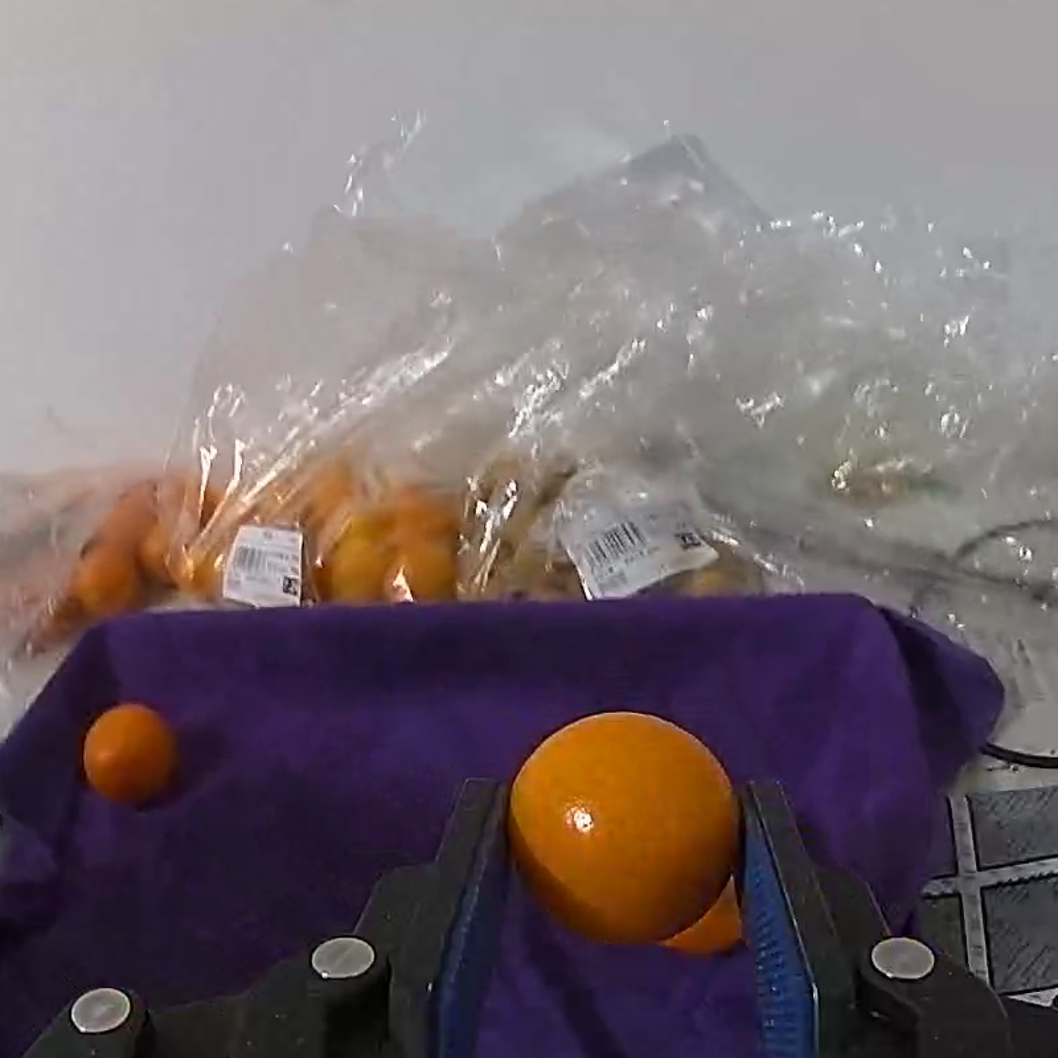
Question: Do you know how wide the bigger orange at (623, 816) is?
Answer: Around 3.1 cm, I'd say.

Question: Find the distance between the bigger orange at (623, 816) and the camera.
Answer: Somewhere near 10.3 cm.

